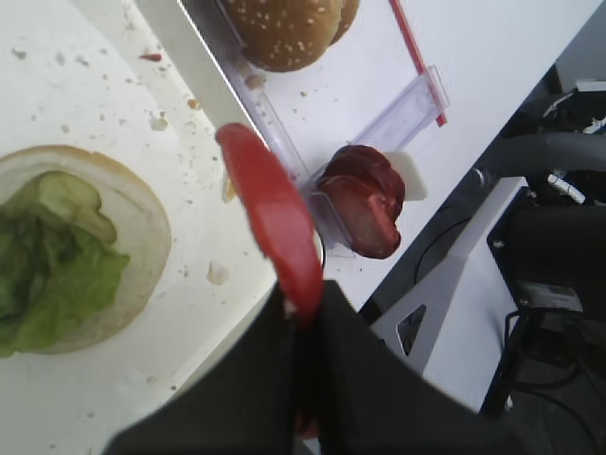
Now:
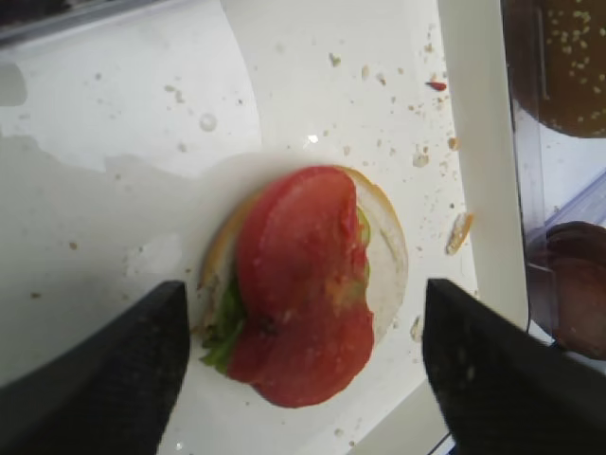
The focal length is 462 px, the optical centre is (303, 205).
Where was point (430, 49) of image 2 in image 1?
[132, 28]
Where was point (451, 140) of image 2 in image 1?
[190, 102]
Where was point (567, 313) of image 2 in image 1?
[349, 225]
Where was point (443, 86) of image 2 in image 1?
[159, 56]
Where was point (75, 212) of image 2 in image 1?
out of view
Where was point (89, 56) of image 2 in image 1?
out of view
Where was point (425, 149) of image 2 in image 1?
[162, 114]
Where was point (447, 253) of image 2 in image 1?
[224, 201]
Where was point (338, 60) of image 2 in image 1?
[24, 53]
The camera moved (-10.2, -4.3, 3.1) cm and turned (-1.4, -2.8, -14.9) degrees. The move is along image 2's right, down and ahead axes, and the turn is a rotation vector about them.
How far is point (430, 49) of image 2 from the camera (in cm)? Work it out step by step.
Match in image 1: (132, 28)
Lens distortion: small
Corrected for the turn = (132, 28) rotated by (1.4, 2.8, 14.9) degrees = (207, -17)
Disparity in x = 207 - 430 = -223 px
Pixels from centre = 207 - 303 = -96 px
Depth = (focal length * move right - pixels from centre * move ahead) / disparity = (462 * (-10.2) - (-96) * 3.1) / (-223) = (-4712.4 - (-297.6)) / (-223) = -4414.8 / (-223) = 19.8 cm
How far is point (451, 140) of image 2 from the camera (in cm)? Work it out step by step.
Match in image 1: (190, 102)
Lens distortion: small
Corrected for the turn = (190, 102) rotated by (1.4, 2.8, 14.9) degrees = (244, 69)
Disparity in x = 244 - 451 = -207 px
Pixels from centre = 244 - 303 = -59 px
Depth = (focal length * move right - pixels from centre * move ahead) / disparity = (462 * (-10.2) - (-59) * 3.1) / (-207) = (-4712.4 - (-182.9)) / (-207) = -4529.5 / (-207) = 21.9 cm
